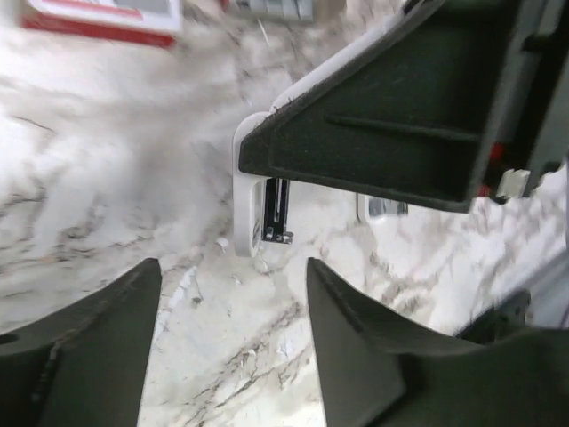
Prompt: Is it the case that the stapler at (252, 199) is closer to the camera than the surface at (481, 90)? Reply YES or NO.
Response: NO

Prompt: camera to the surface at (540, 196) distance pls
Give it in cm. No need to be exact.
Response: 56 cm

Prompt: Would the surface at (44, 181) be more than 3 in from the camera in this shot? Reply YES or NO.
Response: YES

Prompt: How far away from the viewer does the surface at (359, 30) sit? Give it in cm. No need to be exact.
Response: 29 cm

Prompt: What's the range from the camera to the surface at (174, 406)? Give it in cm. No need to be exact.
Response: 21 cm

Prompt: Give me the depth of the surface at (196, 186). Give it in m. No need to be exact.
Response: 0.21 m

